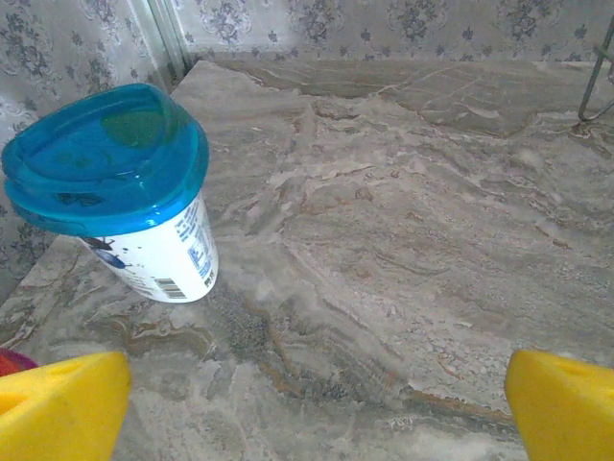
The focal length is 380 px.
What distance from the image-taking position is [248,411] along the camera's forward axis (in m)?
0.198

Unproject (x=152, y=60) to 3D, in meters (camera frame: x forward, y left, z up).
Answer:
(0.482, 0.206, 0.220)

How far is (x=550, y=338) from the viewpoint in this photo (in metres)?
0.208

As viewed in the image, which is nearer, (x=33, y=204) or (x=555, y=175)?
(x=33, y=204)

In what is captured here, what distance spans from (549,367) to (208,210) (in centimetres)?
26.2

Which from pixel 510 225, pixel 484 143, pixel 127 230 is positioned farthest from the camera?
pixel 484 143

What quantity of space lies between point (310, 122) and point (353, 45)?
0.163 m

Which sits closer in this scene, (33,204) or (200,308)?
(33,204)

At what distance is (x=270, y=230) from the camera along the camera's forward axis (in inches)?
11.03

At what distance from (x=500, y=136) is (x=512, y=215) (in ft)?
0.310

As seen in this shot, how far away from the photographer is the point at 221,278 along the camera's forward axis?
0.841ft

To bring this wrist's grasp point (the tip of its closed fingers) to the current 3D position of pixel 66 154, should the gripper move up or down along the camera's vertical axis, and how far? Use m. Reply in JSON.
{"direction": "up", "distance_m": 0.073}

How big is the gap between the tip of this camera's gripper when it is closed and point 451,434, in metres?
0.129

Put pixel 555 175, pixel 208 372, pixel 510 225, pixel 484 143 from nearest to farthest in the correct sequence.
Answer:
pixel 208 372 → pixel 510 225 → pixel 555 175 → pixel 484 143

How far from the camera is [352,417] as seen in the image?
0.192 m

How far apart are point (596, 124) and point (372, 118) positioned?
193 mm

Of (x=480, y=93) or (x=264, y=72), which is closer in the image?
(x=480, y=93)

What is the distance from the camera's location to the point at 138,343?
0.230 metres

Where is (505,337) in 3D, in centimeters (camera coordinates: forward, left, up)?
(21.1, -10.9, -6.0)

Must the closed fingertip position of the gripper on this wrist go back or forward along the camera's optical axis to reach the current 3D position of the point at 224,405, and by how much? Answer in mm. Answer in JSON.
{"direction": "forward", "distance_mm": 109}

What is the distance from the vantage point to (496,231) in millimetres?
260

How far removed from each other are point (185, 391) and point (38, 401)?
0.509ft

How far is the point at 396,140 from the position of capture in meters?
0.336

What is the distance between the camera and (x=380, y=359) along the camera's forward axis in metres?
0.210

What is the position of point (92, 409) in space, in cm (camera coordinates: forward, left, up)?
(8.0, 4.7, -3.8)

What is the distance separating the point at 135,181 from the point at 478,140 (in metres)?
0.279

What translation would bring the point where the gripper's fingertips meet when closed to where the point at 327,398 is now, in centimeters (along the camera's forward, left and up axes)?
(10.6, -0.7, -5.4)
